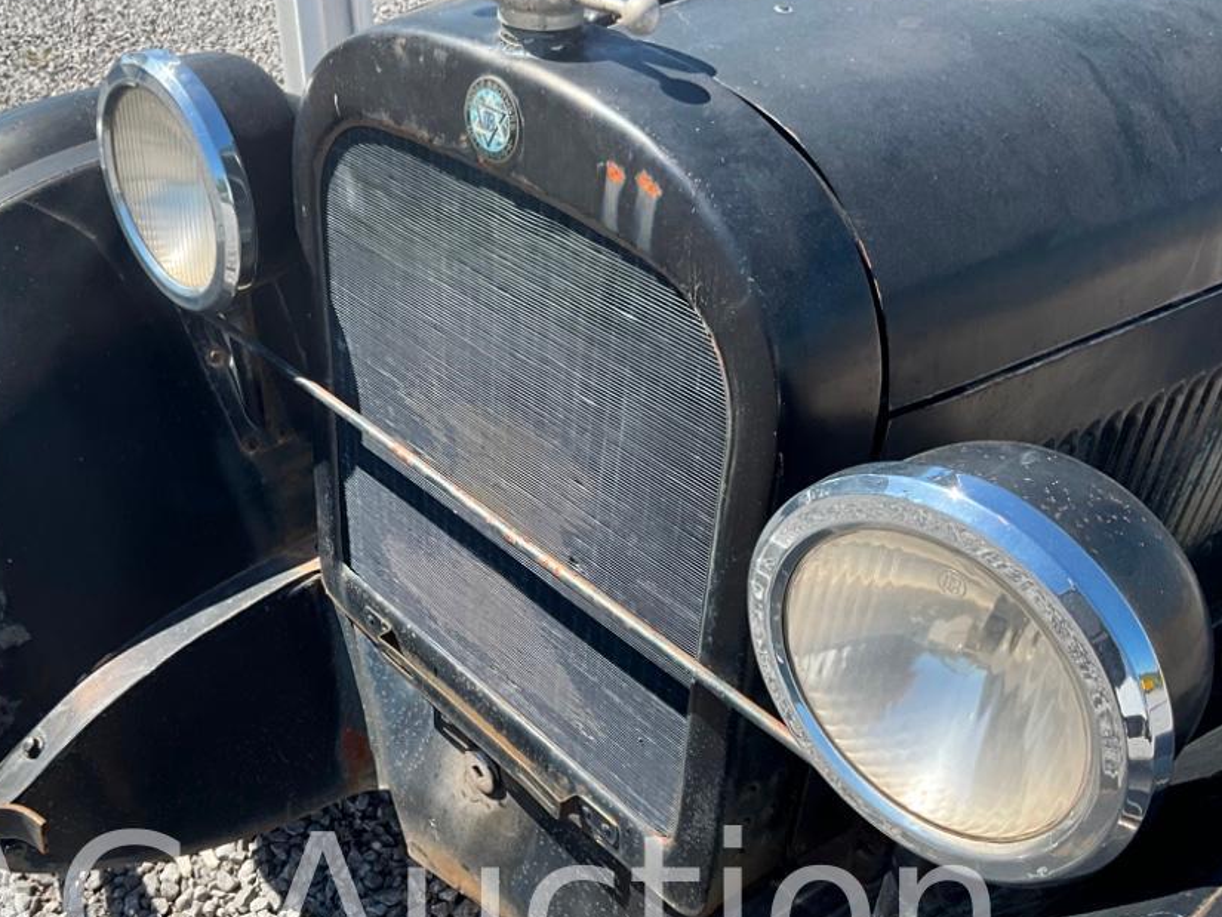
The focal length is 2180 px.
[request] How far does the radiator grille at (531, 446) lie from the point of view of this shot (cm)?
[reply] 151
[request] Figure out whether the spot at pixel (1221, 332) or the headlight lens at (985, 654) is nearer the camera.
[reply] headlight lens at (985, 654)
[request] Between the spot at pixel (1071, 200) and the spot at pixel (283, 323), how much farther out is the latter (cm)?
[reply] 36
[request] closer to camera: the spot at pixel (137, 685) or the chrome headlight bezel at (1052, 605)?
[reply] chrome headlight bezel at (1052, 605)
